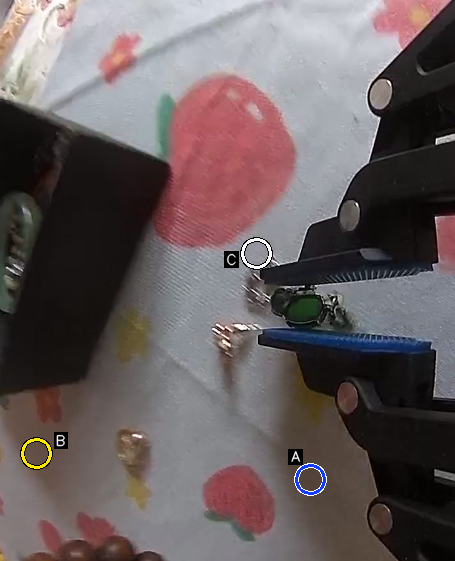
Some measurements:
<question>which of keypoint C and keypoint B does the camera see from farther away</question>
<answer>keypoint B</answer>
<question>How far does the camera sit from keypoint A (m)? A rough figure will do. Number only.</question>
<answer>0.13</answer>
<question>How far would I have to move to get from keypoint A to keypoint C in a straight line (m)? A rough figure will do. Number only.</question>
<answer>0.09</answer>
